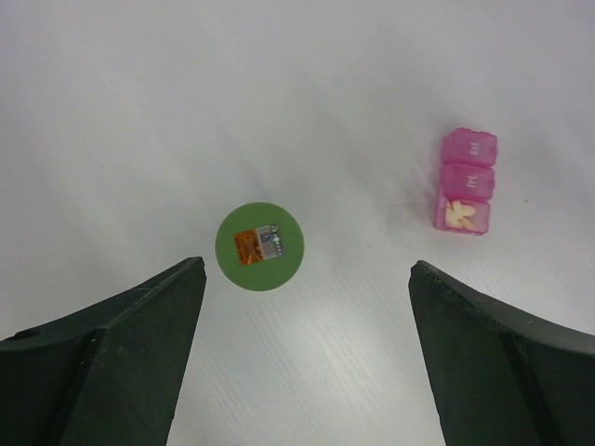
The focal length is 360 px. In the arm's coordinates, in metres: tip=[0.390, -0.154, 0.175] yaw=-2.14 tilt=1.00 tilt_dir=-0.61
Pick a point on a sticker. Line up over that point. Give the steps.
Sticker: at (257, 245)
Spot straight below the gripper: (301, 270)
Offset right in the image ≈ -0.024 m
Offset up in the image ≈ 0.014 m
Image right, in the arm's axes = (cos(yaw), sin(yaw)) = (cos(-2.14), sin(-2.14)) = (-0.539, -0.842)
Image up, in the arm's axes = (-sin(yaw), cos(yaw)) = (0.842, -0.539)
Move = offset right · image right + offset up · image up = -0.024 · (-0.539, -0.842) + 0.014 · (0.842, -0.539) = (0.025, 0.013) m
New position = tip + move = (0.390, -0.154) + (0.025, 0.013) = (0.415, -0.141) m
Distance to move = √(0.025² + 0.013²) = 0.028 m
Lined up to begin with (within 0.02 m)? 0.028 ≥ 0.02, so no
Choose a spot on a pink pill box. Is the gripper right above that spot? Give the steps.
Pink pill box: at (469, 152)
Spot straight below the gripper: (301, 270)
Offset right in the image ≈ 0.141 m
Offset up in the image ≈ 0.095 m
Image right, in the arm's axes = (cos(yaw), sin(yaw)) = (cos(-2.14), sin(-2.14)) = (-0.539, -0.842)
Image up, in the arm's axes = (-sin(yaw), cos(yaw)) = (0.842, -0.539)
Move = offset right · image right + offset up · image up = 0.141 · (-0.539, -0.842) + 0.095 · (0.842, -0.539) = (0.004, -0.170) m
New position = tip + move = (0.390, -0.154) + (0.004, -0.170) = (0.394, -0.324) m
Distance to move = √(0.004² + (-0.170)²) = 0.170 m
Lined up (within 0.02 m)? 0.170 ≥ 0.02, so no
